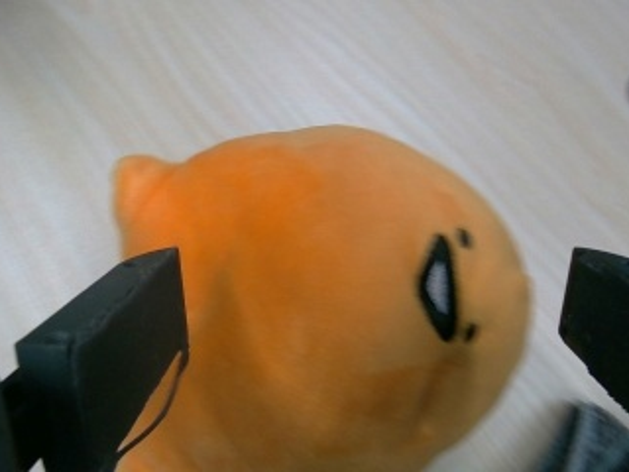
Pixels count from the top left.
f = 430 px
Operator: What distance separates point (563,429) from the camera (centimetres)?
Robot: about 19.6 centimetres
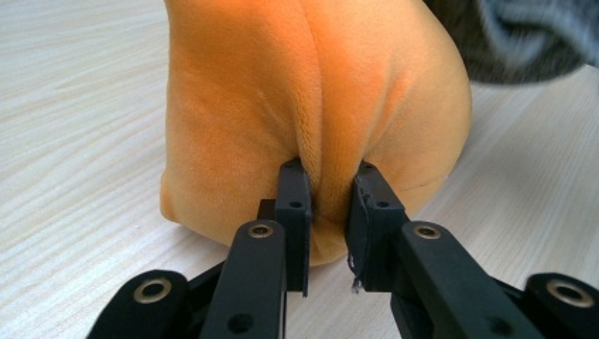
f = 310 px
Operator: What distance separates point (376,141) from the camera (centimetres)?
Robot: about 9.8 centimetres
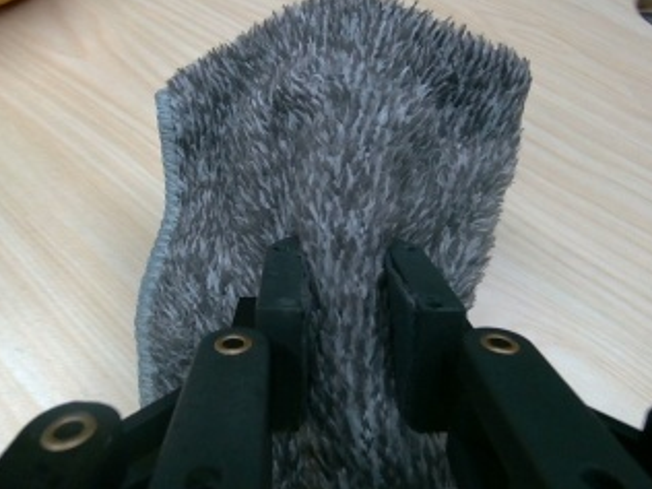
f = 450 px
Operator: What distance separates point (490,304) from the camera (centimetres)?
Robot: about 19.7 centimetres
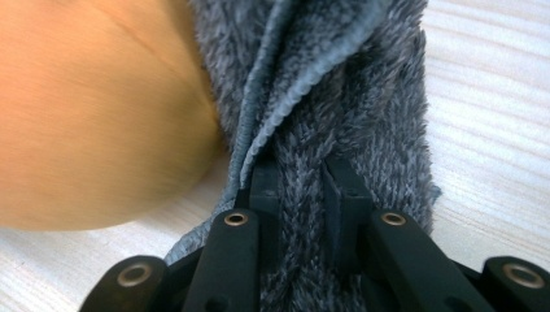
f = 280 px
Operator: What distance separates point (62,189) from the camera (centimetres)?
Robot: about 9.0 centimetres
